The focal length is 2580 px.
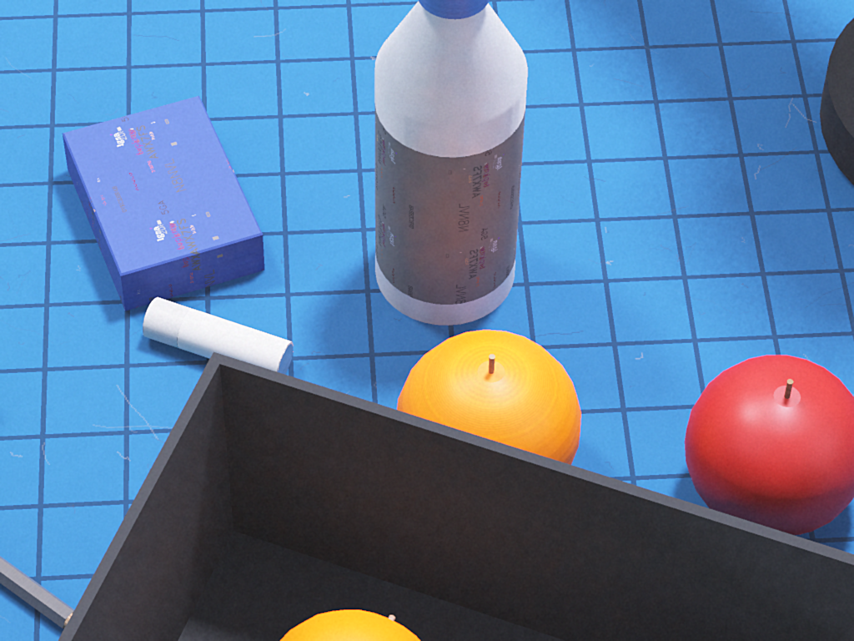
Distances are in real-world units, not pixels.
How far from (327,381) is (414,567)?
11.8 centimetres

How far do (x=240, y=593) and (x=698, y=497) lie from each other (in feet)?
0.654

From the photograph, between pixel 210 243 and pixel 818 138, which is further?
pixel 818 138

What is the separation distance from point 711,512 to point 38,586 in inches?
11.31

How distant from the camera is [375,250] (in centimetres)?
115.6

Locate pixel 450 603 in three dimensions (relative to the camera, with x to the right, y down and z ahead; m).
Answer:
(0.010, 0.117, 1.061)

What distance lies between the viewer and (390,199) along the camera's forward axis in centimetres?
110.3

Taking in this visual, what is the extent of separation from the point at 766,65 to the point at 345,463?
1.185ft

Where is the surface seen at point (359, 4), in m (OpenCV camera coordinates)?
(-0.034, -0.156, 1.275)

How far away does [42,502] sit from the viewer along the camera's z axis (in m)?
1.092

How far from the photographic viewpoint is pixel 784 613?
977 mm

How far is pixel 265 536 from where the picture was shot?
107.5 cm

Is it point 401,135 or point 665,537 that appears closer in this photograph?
point 665,537

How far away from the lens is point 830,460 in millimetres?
1039

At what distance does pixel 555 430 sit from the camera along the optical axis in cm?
104.9

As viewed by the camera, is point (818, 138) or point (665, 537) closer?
point (665, 537)

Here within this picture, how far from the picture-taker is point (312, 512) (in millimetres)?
1047
